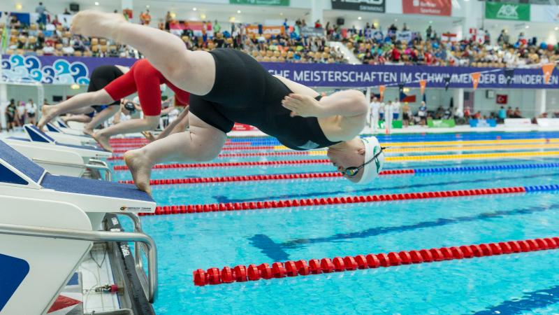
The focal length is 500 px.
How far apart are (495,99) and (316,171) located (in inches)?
917

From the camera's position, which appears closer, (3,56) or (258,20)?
(3,56)

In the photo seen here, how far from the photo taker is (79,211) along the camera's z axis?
161 centimetres

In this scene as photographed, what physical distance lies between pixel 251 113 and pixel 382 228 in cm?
213

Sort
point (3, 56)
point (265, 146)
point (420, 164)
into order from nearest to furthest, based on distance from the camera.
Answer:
point (420, 164), point (265, 146), point (3, 56)

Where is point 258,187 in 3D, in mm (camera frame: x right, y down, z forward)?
(-270, 377, 6320)

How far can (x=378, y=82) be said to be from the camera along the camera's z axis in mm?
21797

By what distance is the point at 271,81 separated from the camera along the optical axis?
2.45 m

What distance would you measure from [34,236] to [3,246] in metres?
0.10

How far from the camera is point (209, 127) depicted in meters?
2.68

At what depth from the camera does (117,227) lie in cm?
316

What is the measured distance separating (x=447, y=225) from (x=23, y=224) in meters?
3.59

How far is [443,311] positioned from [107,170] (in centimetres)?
258

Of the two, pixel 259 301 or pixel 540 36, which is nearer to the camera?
pixel 259 301

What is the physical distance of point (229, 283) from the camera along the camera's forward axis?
2.88 m

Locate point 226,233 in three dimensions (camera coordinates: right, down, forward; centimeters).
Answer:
(-42, 61, 399)

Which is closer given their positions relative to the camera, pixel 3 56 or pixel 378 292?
pixel 378 292

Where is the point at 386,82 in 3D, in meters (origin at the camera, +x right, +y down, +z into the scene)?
(4.69, -3.31, 21.94)

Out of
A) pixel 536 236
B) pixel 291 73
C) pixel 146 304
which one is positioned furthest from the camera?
pixel 291 73

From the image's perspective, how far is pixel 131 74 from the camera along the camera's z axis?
4711 mm

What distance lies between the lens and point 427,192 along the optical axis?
5.71 meters

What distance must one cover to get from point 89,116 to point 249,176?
4.01 metres

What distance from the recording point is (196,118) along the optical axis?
2.71m
